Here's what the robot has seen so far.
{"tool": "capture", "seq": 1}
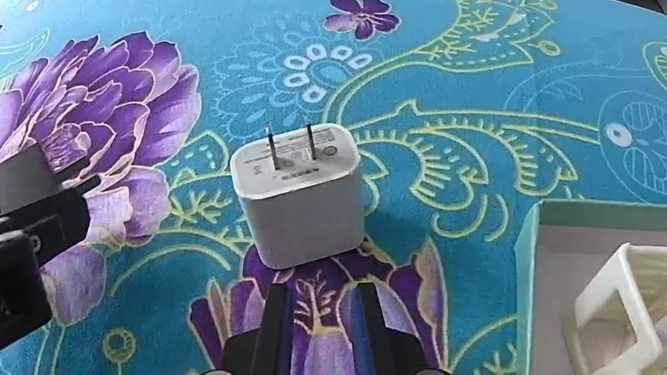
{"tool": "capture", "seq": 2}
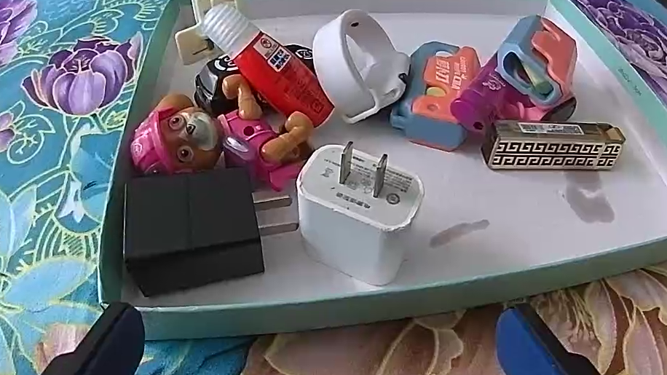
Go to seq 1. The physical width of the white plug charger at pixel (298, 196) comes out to 0.037 m.
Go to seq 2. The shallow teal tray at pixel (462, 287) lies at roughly 0.143 m from the camera.
